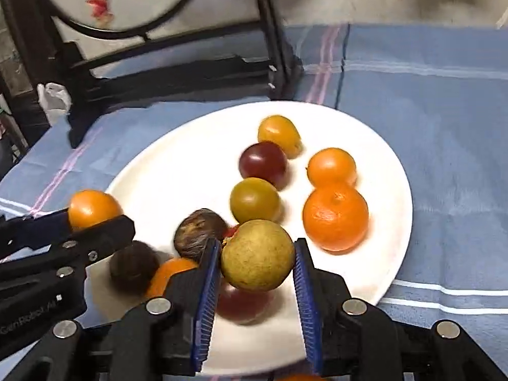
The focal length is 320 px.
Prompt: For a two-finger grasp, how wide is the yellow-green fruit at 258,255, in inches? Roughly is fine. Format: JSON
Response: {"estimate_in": 1}

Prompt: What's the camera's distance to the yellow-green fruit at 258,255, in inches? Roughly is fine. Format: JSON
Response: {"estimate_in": 4}

